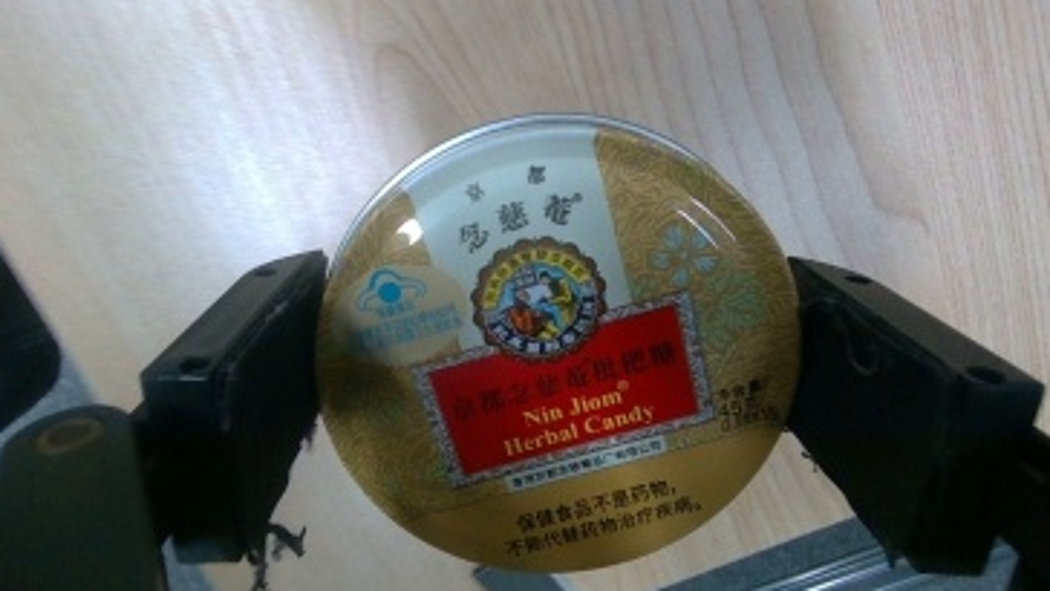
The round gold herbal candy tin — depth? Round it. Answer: Around 3 in.
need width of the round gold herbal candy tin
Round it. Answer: Around 3 in.
